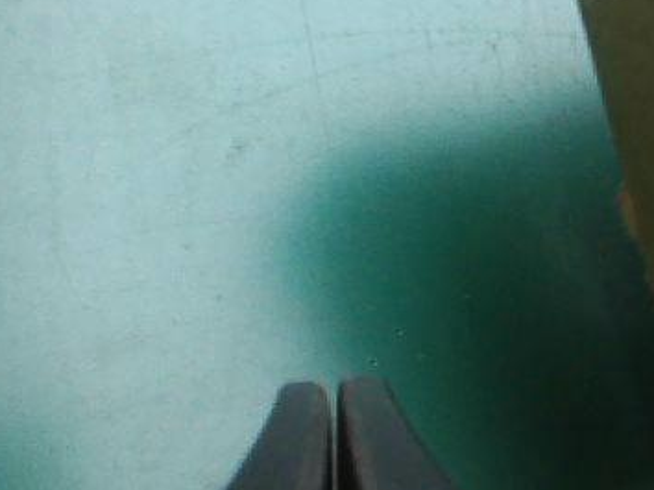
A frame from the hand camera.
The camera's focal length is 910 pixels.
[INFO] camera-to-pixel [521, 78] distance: 34.0 cm
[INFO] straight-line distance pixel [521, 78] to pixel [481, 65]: 1.8 cm
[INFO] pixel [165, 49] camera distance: 28.5 cm
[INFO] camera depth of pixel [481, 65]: 33.3 cm
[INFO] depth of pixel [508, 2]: 34.5 cm
